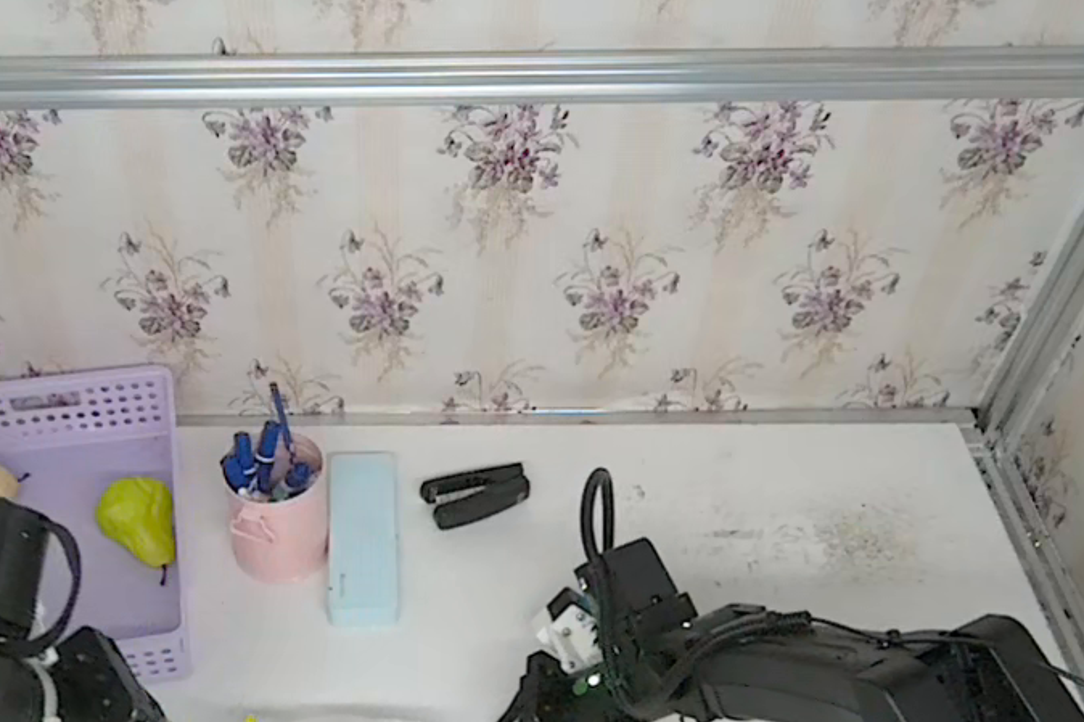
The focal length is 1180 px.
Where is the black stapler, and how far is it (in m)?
(476, 492), 1.139 m
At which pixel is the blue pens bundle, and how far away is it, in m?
(271, 465), 1.076 m
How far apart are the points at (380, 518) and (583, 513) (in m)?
0.304
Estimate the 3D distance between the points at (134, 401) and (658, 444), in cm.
55.2
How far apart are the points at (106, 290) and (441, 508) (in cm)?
39.1
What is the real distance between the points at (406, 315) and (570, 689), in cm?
45.6
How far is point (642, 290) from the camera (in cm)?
116.5
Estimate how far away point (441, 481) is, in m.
1.144
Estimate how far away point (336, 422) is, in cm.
127.0
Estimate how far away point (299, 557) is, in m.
1.087
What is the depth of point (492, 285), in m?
1.155
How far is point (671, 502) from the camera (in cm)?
116.0
